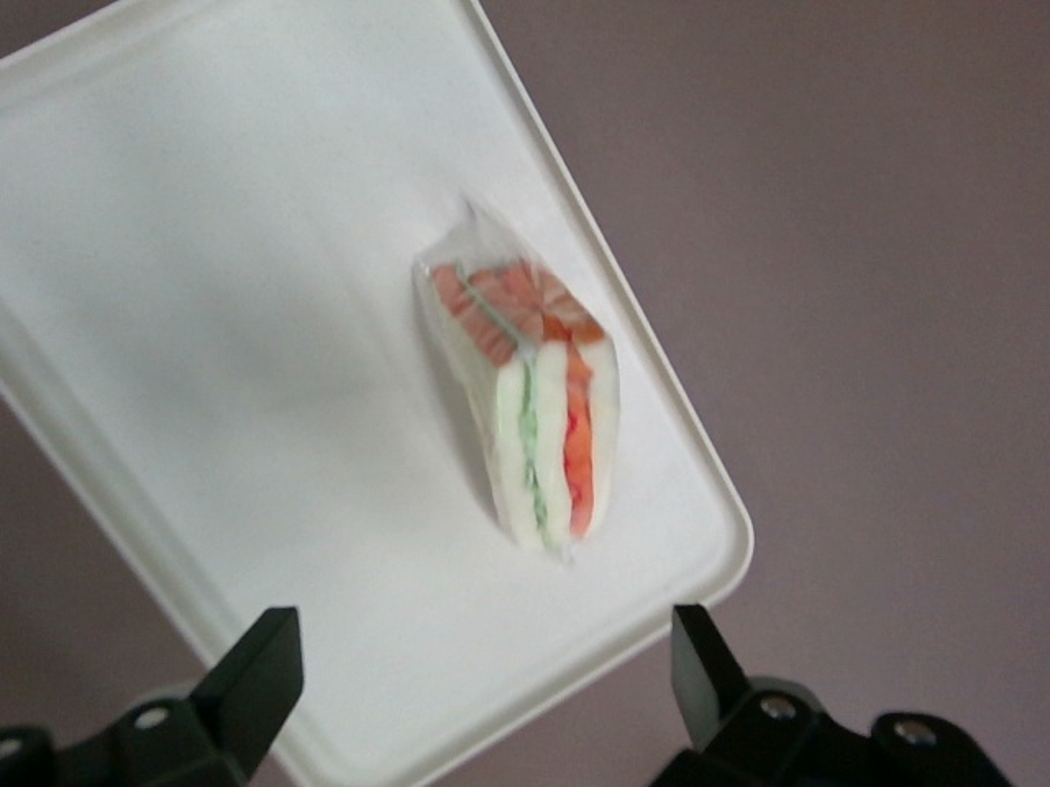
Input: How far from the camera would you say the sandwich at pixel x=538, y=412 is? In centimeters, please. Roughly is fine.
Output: 24 centimeters
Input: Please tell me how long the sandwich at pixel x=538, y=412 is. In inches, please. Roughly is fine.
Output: 6 inches
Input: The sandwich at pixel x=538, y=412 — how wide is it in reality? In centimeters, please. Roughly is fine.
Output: 6 centimeters
